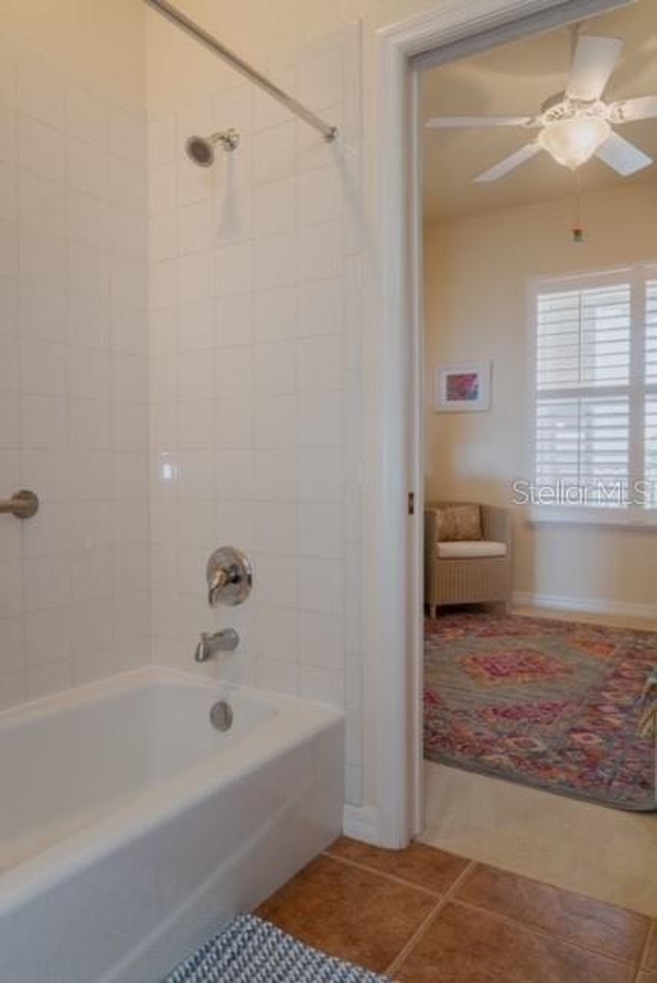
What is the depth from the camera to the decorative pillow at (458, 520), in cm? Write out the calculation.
Edge pixels: (435, 523), (482, 523)
True size across the view ≈ 33.0 cm
Size in pixels = 482 - 435 = 47 px
Focal length ≈ 660 px
Depth = focal length × true size / size in pixels = 660 × 33.0 / 47 = 463.4 cm
